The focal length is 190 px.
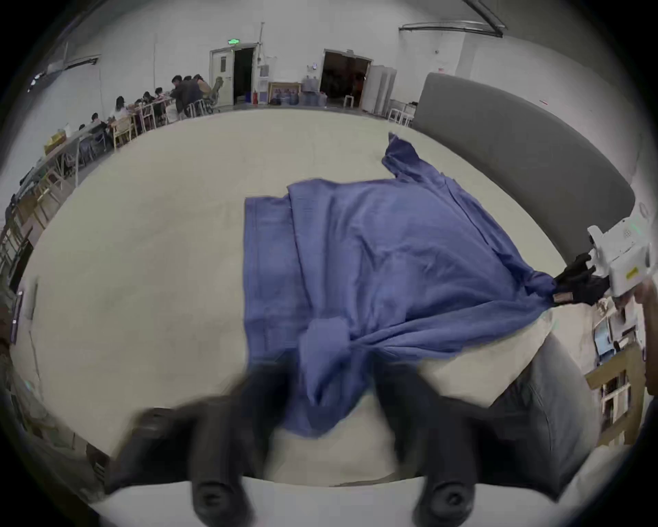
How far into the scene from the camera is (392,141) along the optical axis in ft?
1.377

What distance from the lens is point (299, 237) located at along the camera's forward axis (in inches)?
9.30

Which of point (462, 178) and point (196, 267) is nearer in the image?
point (196, 267)

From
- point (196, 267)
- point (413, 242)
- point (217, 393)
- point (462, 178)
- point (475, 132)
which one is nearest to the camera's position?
point (217, 393)

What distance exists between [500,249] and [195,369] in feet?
1.643

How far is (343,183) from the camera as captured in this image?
341 millimetres

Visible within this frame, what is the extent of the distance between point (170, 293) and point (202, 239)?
3.24 inches

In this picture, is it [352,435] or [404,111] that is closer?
[352,435]

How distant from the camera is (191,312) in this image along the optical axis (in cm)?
15.8

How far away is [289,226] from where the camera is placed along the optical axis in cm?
25.1

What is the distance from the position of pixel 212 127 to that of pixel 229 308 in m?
0.845

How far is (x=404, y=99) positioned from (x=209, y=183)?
8.352m

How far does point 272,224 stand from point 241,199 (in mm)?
83

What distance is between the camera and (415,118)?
1.125 metres

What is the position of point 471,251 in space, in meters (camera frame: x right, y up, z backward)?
(0.234, 0.021, -0.267)

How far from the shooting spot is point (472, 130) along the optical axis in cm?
72.4

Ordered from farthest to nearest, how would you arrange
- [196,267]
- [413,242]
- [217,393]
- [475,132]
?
1. [475,132]
2. [413,242]
3. [196,267]
4. [217,393]

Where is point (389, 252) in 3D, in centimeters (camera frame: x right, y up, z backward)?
(7.7, 1.5, -24.4)

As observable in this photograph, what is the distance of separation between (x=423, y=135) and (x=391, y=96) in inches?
265.85

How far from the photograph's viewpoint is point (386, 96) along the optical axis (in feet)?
15.088

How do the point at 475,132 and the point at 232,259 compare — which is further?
the point at 475,132

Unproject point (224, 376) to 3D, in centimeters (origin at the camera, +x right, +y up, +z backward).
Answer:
(-8.9, -9.6, -13.3)

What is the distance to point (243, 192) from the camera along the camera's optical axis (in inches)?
11.35
